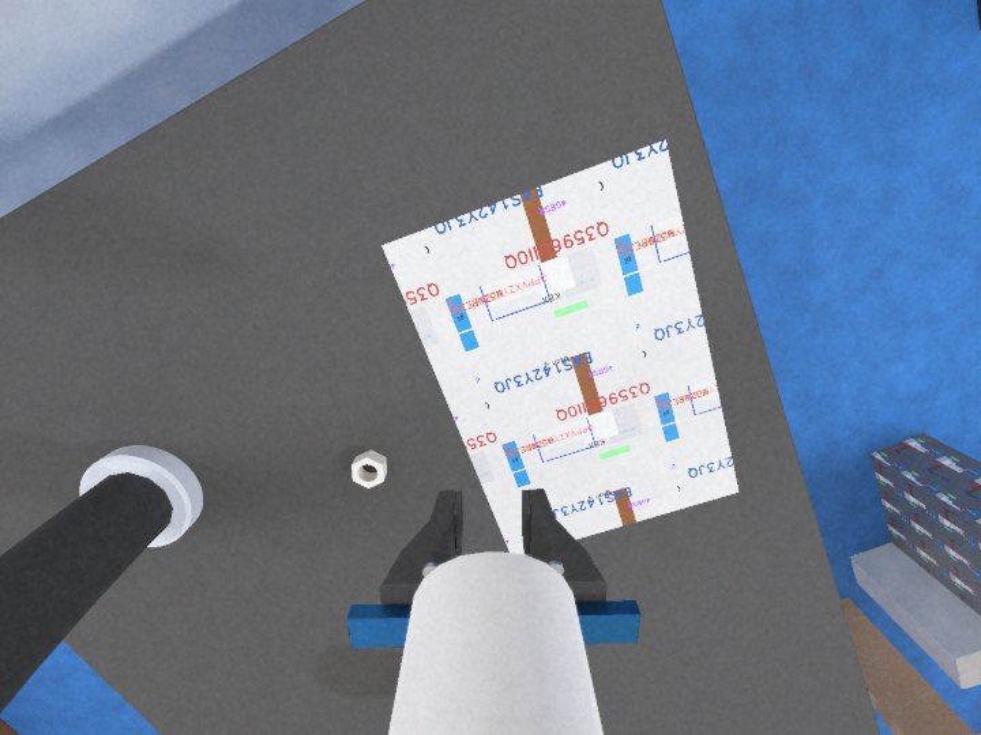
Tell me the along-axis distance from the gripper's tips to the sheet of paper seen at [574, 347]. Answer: 7.4 in.
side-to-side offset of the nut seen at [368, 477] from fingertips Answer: 4.0 in to the left.
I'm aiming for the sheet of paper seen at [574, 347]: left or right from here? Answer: Right.
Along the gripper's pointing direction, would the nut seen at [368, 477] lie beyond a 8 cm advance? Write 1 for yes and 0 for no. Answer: 1
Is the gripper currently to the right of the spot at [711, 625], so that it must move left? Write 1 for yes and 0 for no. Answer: 0
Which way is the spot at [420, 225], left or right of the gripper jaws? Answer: Left.
